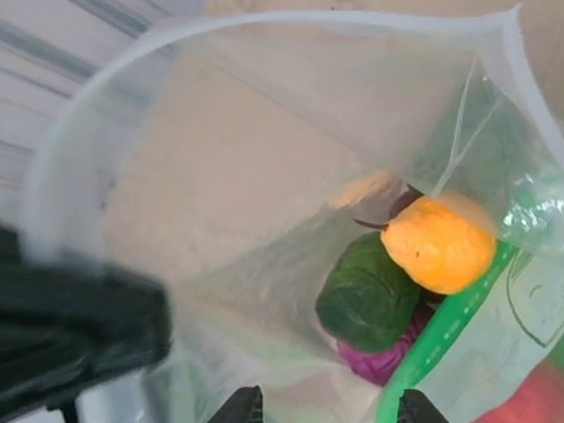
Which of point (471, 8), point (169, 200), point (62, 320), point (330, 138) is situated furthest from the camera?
point (169, 200)

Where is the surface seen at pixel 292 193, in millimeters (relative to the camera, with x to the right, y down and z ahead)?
(11, -16, 495)

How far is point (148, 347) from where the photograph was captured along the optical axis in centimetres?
10.0

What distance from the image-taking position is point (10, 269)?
0.298ft

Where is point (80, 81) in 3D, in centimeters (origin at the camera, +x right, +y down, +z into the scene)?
(-22.7, -14.6, 63.0)

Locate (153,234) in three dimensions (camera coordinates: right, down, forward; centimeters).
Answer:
(-13.7, 2.5, 58.5)

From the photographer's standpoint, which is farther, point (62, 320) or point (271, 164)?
point (271, 164)

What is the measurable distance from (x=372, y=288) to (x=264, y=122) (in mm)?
273

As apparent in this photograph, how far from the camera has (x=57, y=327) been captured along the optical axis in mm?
95

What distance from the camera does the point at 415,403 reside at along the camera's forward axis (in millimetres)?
84

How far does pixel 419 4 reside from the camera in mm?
458

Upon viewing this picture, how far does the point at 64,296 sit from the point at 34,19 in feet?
1.830

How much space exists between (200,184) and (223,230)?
0.198ft

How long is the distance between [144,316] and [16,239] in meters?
0.026

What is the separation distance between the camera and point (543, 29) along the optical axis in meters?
0.397

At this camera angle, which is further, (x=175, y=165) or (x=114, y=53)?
(x=114, y=53)

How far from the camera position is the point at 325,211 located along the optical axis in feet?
1.545

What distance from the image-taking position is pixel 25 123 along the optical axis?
1.998 feet

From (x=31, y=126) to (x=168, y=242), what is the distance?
8.12 inches

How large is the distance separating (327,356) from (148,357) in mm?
363

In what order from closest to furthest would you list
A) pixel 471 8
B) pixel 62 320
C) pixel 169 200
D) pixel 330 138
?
pixel 62 320, pixel 471 8, pixel 330 138, pixel 169 200

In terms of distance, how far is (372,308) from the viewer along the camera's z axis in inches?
11.68

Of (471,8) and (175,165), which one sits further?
(175,165)
